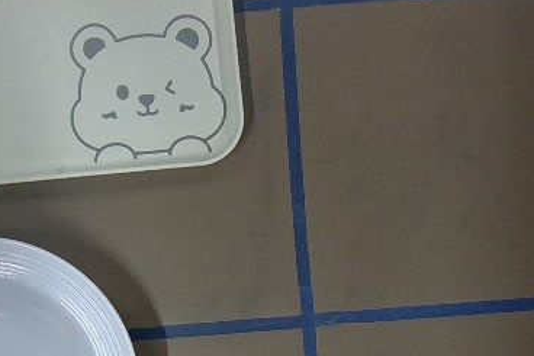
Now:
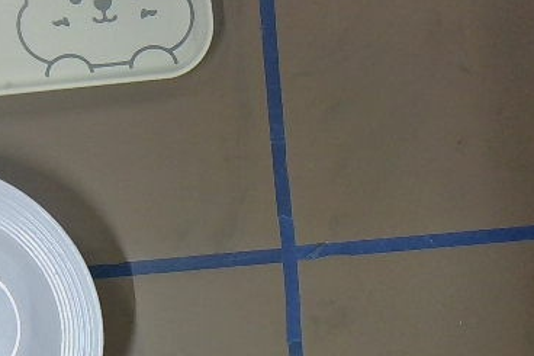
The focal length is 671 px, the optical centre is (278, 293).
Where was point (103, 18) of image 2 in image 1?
[146, 111]
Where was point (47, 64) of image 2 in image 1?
[96, 151]
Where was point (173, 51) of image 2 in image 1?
[207, 141]
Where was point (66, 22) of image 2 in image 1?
[113, 115]
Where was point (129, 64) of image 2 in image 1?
[169, 152]
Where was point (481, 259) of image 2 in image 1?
[484, 327]
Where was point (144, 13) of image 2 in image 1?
[182, 108]
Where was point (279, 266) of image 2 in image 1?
[299, 331]
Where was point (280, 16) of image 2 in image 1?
[303, 111]
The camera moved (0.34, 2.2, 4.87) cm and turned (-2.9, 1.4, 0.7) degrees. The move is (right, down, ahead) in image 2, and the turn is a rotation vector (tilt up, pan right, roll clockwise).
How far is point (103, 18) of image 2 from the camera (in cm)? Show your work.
In image 1: (146, 111)
Lens distortion: small
Without the rotation = (146, 111) rotated by (2.9, -1.4, -0.7) degrees = (124, 75)
Disparity in y = 75 - 18 = 57 px
Pixels from centre = 75 - 293 = -218 px
Depth = (focal length · move down - pixels from centre · move ahead) / disparity = (671 · 2.2 - (-218) · 4.87) / 57 = (1476.2 - (-1061.66)) / 57 = 2537.86 / 57 = 44.5 cm
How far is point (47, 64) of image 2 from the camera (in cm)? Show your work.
In image 1: (96, 151)
Lens distortion: small
Without the rotation = (96, 151) rotated by (2.9, -1.4, -0.7) degrees = (74, 116)
Disparity in y = 116 - 64 = 52 px
Pixels from centre = 116 - 293 = -177 px
Depth = (focal length · move down - pixels from centre · move ahead) / disparity = (671 · 2.2 - (-177) · 4.87) / 52 = (1476.2 - (-861.99)) / 52 = 2338.19 / 52 = 45.0 cm
